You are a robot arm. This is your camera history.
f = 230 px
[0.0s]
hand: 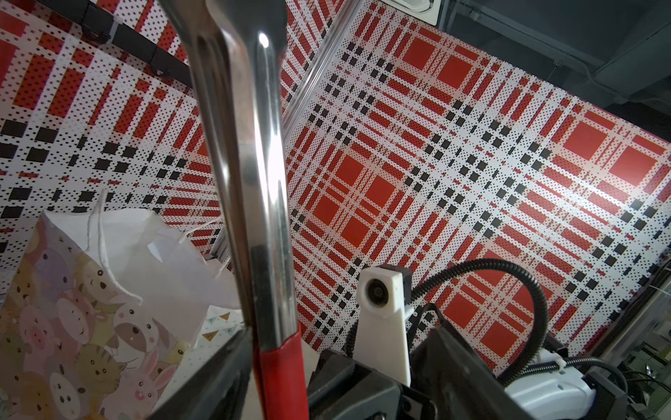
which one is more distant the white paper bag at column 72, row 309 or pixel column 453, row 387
the white paper bag at column 72, row 309

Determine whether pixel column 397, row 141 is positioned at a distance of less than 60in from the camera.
yes

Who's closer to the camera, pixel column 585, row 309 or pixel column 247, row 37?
pixel column 247, row 37

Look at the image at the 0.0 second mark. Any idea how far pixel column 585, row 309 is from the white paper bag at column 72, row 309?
37.8in

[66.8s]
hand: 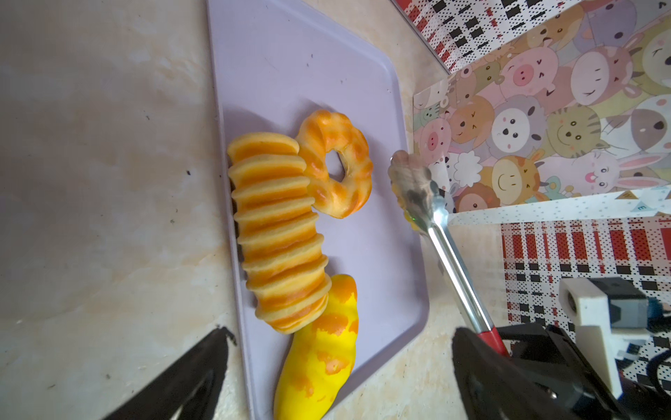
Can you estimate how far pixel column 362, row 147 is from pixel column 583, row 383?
11.2in

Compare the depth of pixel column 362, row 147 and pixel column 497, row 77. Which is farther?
pixel column 497, row 77

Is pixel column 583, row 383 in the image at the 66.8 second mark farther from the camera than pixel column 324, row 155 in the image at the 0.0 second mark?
no

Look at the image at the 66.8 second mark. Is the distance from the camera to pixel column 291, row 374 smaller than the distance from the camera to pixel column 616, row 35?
yes

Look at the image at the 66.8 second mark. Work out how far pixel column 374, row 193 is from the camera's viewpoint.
12.3in

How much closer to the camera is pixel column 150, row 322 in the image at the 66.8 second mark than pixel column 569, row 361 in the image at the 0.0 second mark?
7.3in

